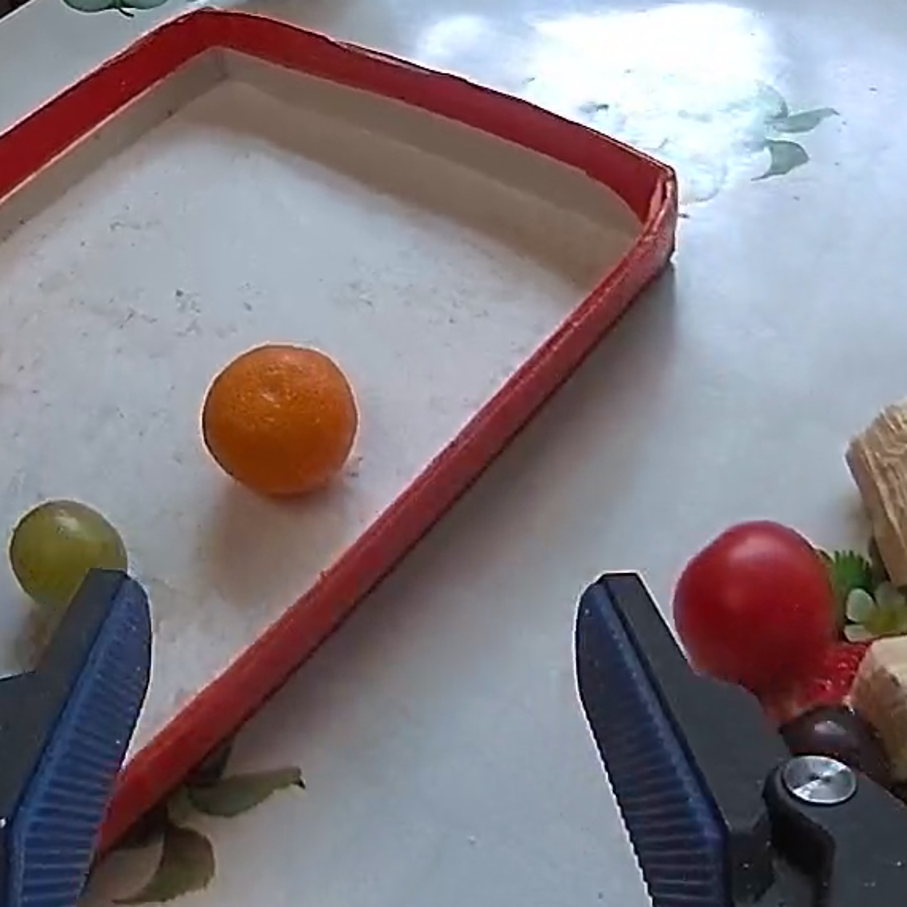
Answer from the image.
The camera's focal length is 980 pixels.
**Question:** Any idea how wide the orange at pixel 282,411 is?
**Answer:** About 3.5 cm

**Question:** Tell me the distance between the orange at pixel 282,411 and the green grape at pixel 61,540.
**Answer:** About 5.7 cm

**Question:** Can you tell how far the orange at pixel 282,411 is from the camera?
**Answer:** About 21.3 cm

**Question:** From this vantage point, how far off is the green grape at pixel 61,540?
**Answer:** About 20.7 cm

